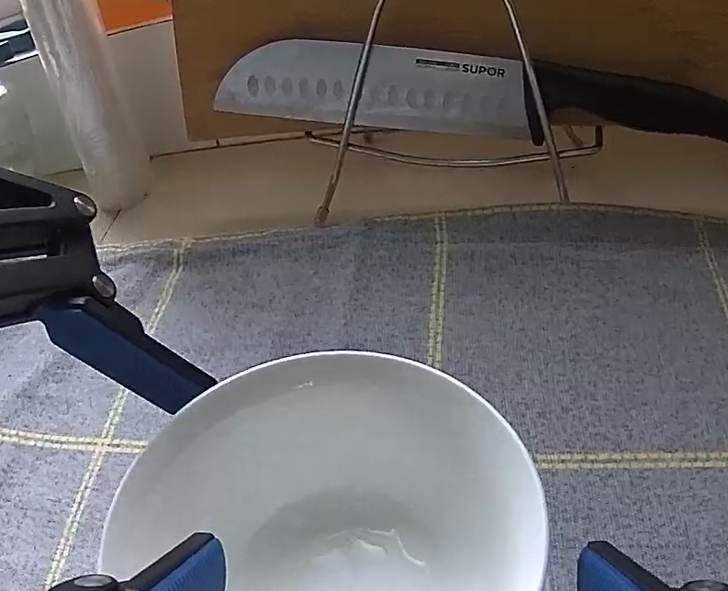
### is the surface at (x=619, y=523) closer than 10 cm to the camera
no

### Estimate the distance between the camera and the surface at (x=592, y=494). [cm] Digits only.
24.7

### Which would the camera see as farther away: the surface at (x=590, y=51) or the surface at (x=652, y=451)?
surface at (x=590, y=51)

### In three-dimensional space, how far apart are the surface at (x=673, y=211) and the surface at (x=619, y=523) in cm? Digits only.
21.0

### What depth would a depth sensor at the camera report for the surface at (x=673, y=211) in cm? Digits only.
37.0

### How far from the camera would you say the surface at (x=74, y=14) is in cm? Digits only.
37.7

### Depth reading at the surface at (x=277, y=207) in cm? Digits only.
42.7

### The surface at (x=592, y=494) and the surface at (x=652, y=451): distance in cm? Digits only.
3.4

